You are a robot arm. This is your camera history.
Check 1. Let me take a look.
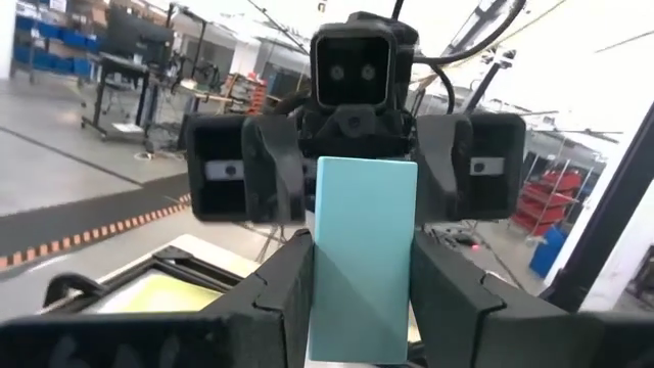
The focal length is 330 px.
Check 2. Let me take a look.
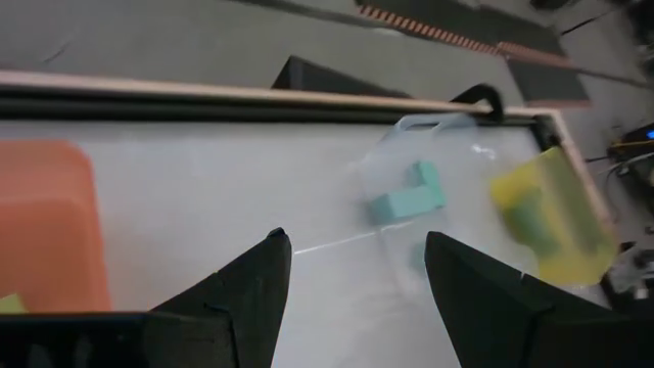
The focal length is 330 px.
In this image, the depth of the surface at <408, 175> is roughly 1.4 ft.
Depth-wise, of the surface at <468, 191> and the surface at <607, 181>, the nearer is the surface at <468, 191>.
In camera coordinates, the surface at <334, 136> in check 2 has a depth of 1.3 ft.
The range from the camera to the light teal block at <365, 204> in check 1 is 0.3 ft.
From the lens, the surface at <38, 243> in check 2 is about 0.7 ft away.
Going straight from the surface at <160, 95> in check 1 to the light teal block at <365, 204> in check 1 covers 15.7 ft.
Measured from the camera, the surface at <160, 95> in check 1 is 13.8 ft away.
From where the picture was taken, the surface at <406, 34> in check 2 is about 6.8 ft away.
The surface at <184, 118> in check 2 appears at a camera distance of 1.0 ft.
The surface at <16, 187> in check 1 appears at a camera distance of 7.5 ft.
